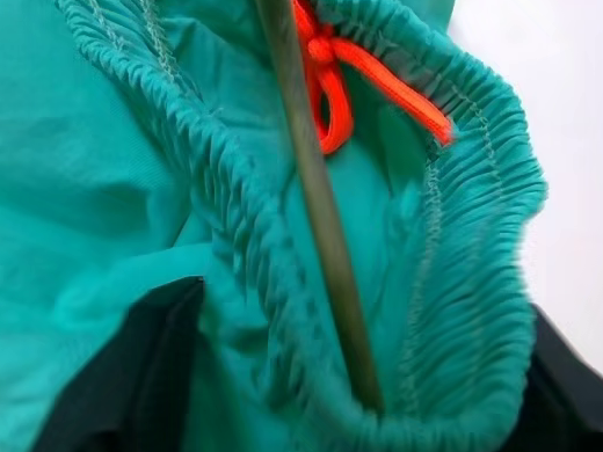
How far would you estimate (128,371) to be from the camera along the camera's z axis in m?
0.064

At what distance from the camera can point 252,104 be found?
0.110m

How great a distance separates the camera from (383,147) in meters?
0.113

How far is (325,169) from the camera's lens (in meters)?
0.095

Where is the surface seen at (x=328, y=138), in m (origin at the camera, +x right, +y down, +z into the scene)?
(0.006, -0.021, 0.111)

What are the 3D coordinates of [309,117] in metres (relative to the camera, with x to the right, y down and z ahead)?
(0.001, -0.023, 0.098)

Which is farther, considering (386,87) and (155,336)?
(386,87)

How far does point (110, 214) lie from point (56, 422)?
0.052 metres

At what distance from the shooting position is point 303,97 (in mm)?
98

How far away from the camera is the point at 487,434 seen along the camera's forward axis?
0.209ft

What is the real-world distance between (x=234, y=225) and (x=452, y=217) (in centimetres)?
4.4

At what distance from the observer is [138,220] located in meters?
0.102

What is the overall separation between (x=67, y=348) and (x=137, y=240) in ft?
0.093

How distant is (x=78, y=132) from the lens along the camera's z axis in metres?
0.098

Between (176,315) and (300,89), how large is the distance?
0.176 feet

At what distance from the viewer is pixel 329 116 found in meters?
0.112

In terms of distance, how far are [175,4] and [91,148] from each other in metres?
0.042

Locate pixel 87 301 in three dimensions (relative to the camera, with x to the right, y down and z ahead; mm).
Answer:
(-45, 16, 93)

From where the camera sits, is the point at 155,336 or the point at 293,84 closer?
the point at 155,336

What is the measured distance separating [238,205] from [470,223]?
0.044 meters

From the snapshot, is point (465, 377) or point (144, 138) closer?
point (465, 377)
